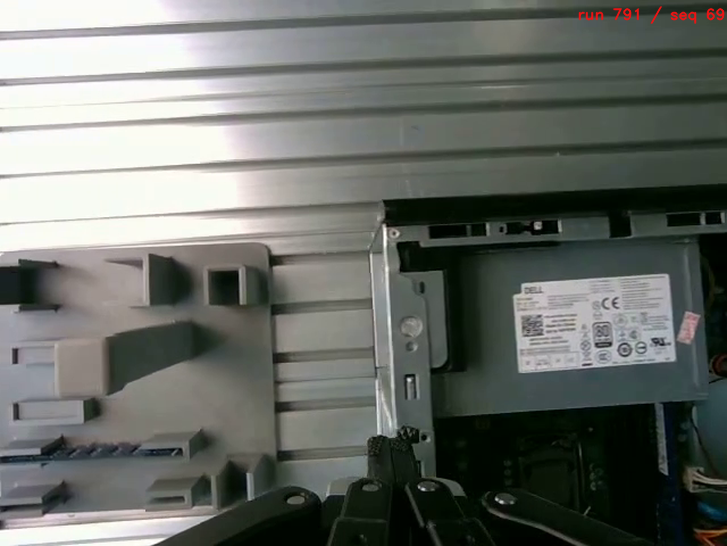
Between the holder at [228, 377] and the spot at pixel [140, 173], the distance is 18 cm.
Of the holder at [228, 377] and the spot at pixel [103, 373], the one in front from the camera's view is the spot at pixel [103, 373].
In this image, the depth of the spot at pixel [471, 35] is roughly 38 cm.
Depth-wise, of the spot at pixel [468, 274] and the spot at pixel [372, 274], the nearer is the spot at pixel [468, 274].
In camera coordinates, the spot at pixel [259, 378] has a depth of 36 cm.
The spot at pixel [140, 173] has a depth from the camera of 37 cm.
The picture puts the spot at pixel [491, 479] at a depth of 35 cm.
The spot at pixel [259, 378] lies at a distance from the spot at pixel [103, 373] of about 15 cm.
